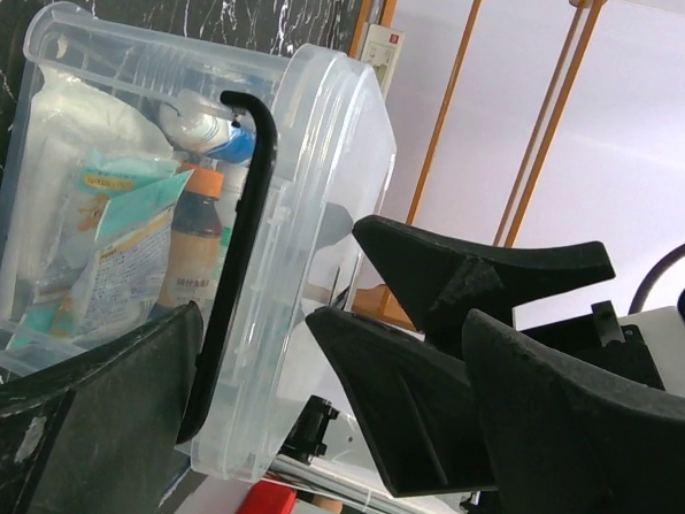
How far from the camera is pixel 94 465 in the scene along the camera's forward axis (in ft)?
0.270

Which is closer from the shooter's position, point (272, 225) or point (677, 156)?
point (272, 225)

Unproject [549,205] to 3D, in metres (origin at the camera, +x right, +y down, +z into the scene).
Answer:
(0.387, -0.097, 0.844)

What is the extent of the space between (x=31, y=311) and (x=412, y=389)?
0.551 ft

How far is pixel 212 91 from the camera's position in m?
0.167

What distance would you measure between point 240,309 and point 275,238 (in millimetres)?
27

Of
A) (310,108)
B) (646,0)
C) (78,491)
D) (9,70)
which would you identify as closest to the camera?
(78,491)

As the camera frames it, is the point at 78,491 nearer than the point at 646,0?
Yes

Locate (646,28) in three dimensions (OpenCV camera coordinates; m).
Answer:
(0.534, -0.402, 0.789)

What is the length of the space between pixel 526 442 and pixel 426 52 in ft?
2.825

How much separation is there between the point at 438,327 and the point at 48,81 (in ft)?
0.690

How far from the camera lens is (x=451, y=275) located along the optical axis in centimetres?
22.3

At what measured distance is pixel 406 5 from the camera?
0.832 m

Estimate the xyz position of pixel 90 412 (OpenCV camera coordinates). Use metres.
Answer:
(-0.046, 0.028, 0.080)

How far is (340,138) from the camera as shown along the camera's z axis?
152 mm

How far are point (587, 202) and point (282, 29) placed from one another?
676mm

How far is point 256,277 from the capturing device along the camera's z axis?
15.2cm

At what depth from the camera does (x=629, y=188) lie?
82.0cm

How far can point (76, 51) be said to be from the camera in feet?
0.567

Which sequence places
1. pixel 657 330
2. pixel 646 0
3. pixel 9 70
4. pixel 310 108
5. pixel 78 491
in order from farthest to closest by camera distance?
pixel 646 0, pixel 657 330, pixel 9 70, pixel 310 108, pixel 78 491

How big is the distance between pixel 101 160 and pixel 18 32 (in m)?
0.053

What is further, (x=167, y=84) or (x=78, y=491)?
(x=167, y=84)

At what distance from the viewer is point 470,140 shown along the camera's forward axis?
0.849 metres
